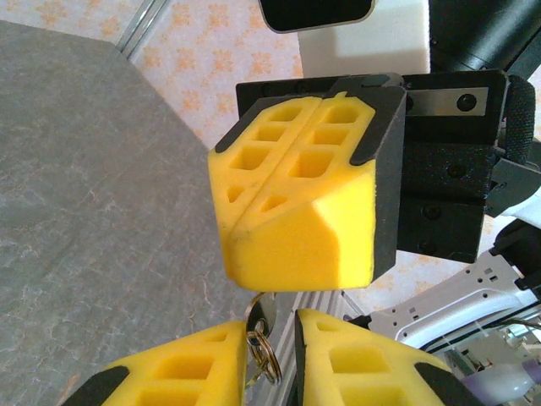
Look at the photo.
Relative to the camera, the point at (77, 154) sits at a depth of 19.0 inches.
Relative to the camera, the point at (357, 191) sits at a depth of 3.0 inches.
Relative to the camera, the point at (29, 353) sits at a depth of 11.6 inches.
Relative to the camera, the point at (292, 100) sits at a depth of 4.4 inches.
